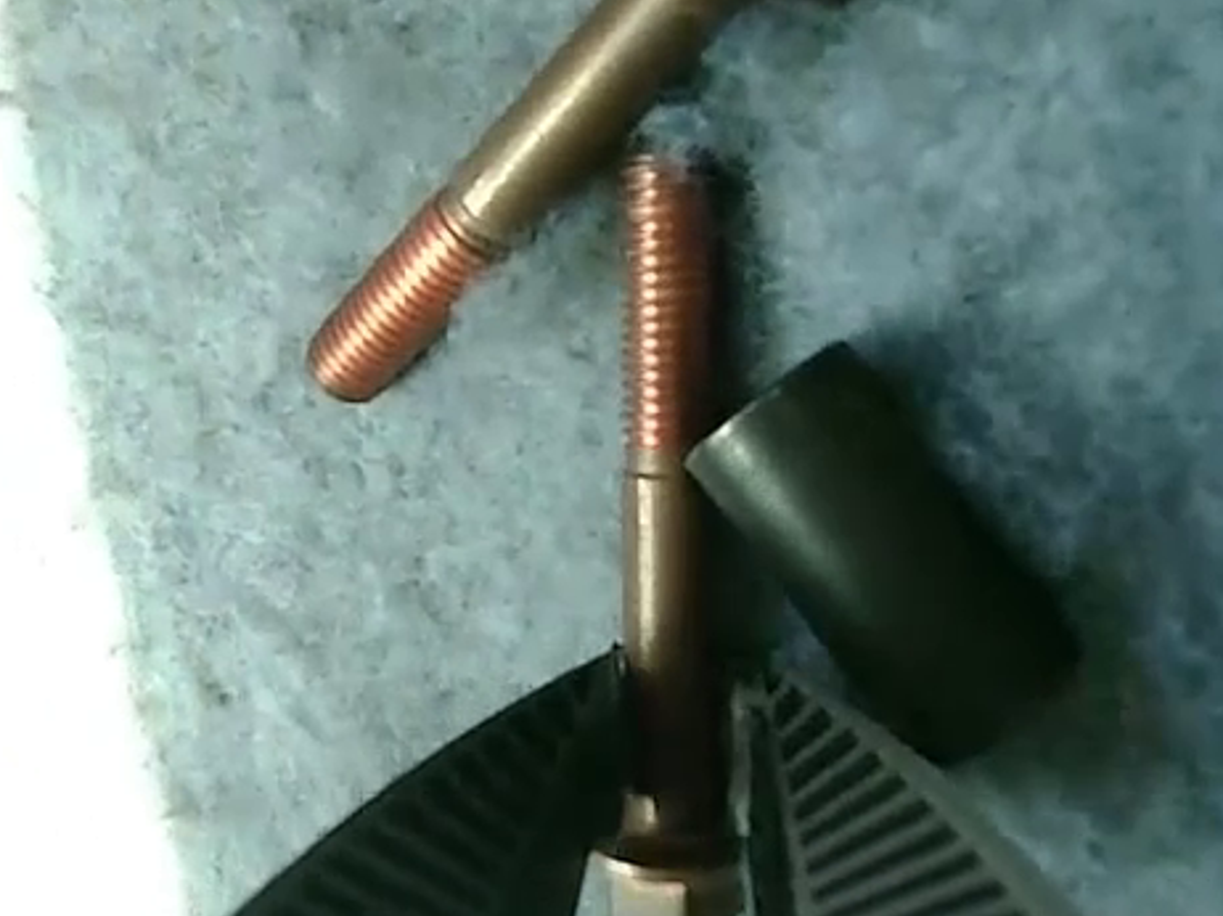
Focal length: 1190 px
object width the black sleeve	1.8 cm.
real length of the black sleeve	3.5 cm.
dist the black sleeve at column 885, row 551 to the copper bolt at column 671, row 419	2.6 cm.
